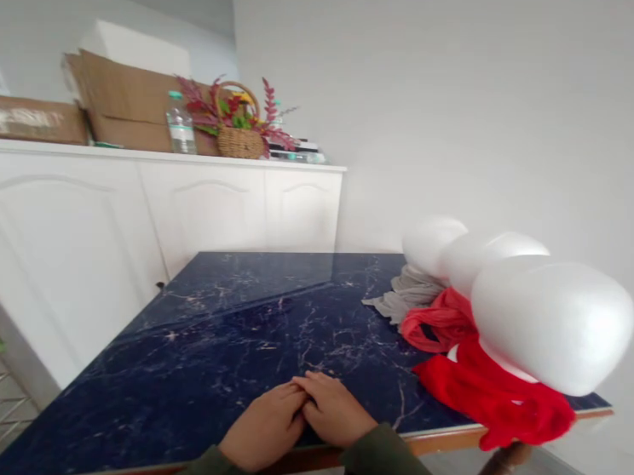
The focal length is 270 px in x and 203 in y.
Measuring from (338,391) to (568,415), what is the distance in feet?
1.064

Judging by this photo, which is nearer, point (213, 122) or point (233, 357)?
point (233, 357)

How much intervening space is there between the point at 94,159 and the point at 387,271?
3.039 feet

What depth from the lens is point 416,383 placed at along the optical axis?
39.4 cm

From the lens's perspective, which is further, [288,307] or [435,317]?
[288,307]

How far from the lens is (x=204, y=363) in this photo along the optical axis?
0.435 meters

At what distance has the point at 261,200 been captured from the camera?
1.105 m

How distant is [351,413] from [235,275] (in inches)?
24.06

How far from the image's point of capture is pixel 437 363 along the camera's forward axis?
396 millimetres

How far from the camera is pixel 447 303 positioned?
555 millimetres

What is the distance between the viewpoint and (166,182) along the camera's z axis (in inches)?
34.68

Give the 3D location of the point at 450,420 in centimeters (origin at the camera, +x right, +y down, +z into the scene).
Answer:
(18.6, 33.8, 32.2)

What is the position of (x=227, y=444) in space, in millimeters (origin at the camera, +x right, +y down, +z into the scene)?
(-99, 302, 269)

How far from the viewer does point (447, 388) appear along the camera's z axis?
35.2cm

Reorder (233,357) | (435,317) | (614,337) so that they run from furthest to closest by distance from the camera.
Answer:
(435,317) → (233,357) → (614,337)

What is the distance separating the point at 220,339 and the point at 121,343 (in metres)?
0.169

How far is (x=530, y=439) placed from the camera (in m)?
0.312

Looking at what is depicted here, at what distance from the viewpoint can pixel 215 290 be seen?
70.3 cm

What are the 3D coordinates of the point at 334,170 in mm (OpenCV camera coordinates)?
(85, -388, 1252)

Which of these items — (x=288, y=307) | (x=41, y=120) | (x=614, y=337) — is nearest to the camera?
(x=614, y=337)

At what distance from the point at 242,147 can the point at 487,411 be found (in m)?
1.064

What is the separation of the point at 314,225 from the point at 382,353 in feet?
3.106
